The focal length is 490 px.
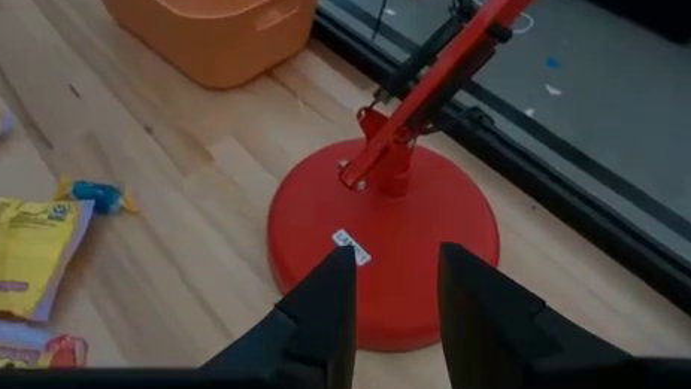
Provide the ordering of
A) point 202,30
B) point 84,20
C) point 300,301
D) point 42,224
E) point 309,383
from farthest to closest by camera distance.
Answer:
point 84,20, point 202,30, point 42,224, point 300,301, point 309,383

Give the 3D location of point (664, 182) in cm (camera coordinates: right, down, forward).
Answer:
(99.4, -3.8, 151.5)

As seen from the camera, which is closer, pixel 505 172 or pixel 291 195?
pixel 291 195

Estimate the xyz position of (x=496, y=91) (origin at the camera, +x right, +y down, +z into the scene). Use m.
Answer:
(0.532, -0.364, 1.711)

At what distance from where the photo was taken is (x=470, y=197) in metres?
0.32

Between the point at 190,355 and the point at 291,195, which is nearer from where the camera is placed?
the point at 190,355

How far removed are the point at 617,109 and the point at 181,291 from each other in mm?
1800

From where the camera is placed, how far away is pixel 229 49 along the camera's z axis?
361 mm

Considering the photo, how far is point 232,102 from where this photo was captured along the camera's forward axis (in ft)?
1.29

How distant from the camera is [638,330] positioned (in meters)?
0.30

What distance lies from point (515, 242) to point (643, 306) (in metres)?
0.09

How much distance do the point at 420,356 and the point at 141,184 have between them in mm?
218

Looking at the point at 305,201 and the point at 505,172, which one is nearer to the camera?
the point at 305,201

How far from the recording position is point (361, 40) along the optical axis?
42.7cm

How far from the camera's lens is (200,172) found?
13.64 inches

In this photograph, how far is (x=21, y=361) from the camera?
0.813 ft

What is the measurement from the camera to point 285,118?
0.39m

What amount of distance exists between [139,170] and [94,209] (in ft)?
0.14

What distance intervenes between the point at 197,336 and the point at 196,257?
0.169ft

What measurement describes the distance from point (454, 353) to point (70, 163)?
33.6 centimetres

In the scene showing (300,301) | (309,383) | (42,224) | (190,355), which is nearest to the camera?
(309,383)

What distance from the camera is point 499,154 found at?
1.182 ft

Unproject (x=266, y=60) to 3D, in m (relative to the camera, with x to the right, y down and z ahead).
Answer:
(-0.065, -0.111, 0.397)
